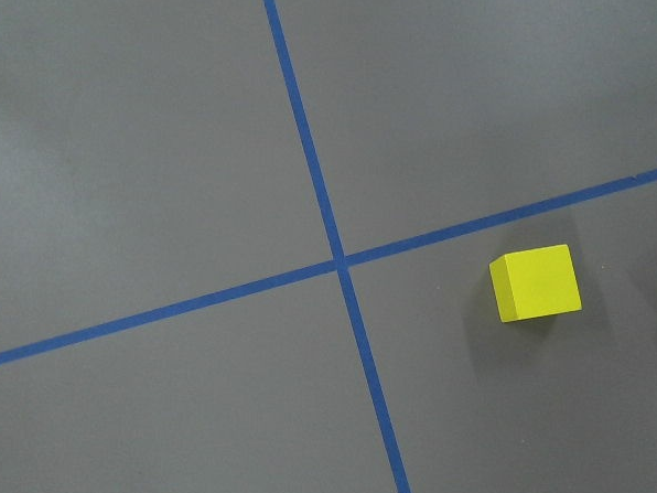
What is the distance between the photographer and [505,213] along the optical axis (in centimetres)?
44.2

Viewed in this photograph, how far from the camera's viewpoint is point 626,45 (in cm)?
45.9

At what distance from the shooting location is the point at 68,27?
48.5cm

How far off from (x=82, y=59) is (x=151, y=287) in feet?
0.736

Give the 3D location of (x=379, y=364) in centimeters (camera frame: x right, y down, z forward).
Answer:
(4.3, 9.9, 42.9)

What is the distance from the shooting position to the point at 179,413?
0.430 m

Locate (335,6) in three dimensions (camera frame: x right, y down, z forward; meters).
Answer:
(0.007, -0.222, 0.476)

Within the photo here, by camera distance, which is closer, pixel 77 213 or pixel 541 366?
pixel 541 366

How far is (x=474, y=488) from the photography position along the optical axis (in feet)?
1.349

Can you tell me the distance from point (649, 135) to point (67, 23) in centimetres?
54.0

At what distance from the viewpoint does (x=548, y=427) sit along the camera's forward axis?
1.363 ft

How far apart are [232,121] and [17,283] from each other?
0.237 m

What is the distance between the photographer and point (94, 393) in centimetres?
43.6

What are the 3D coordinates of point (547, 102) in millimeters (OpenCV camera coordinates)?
(195, -129, 454)

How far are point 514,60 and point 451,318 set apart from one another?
23.9cm

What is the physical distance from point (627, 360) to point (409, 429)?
0.627ft

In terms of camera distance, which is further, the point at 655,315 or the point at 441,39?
the point at 441,39

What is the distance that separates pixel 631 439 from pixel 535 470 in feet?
0.273

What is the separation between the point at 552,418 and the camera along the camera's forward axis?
1.366 ft

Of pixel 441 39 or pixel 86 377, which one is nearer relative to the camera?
pixel 86 377

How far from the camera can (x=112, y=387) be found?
43.6 cm
